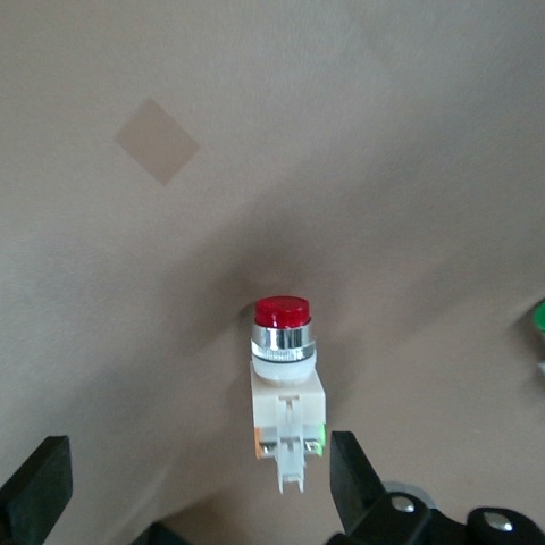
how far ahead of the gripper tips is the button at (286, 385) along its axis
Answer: 2.1 centimeters
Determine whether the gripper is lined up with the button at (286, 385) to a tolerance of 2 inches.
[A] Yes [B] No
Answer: A
